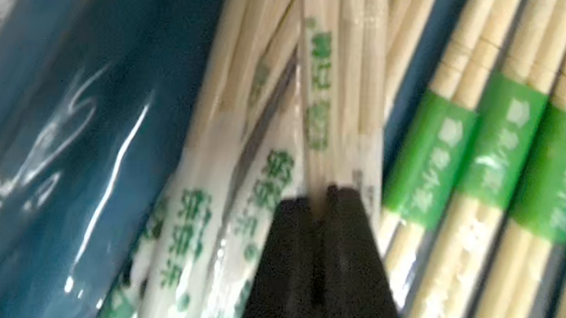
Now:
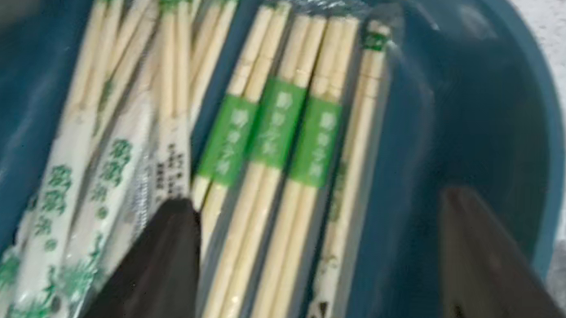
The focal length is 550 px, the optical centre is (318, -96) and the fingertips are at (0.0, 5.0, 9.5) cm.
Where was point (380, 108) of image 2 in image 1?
out of view
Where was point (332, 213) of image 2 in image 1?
out of view
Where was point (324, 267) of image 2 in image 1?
out of view
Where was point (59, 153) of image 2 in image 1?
[193, 170]
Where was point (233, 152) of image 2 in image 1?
[439, 182]
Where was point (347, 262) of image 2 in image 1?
out of view
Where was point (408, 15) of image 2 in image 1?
out of view
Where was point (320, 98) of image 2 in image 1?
out of view
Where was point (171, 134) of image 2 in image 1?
[358, 155]
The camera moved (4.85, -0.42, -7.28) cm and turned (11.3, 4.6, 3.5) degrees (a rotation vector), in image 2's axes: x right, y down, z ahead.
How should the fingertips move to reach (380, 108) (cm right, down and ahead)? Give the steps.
In image 1: out of view, so can't triangulate
Depth by eye ≈ 19.9 cm
Right of the camera ≈ 2.2 cm
Down from the camera ≈ 6.9 cm
Offset = (right, down, depth) - fingertips = (2.2, 6.9, 19.9) - (0.0, 5.0, 9.5) = (2.2, 1.9, 10.4) cm
Would the fingertips close on that exact spot? no
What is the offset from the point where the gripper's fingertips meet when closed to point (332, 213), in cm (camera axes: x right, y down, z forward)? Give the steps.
In image 1: out of view, so can't triangulate
Depth by eye ≈ 18.9 cm
Right of the camera ≈ 0.5 cm
Down from the camera ≈ 9.9 cm
Offset = (right, down, depth) - fingertips = (0.5, 9.9, 18.9) - (0.0, 5.0, 9.5) = (0.5, 4.9, 9.4) cm
Would the fingertips close on that exact spot? no
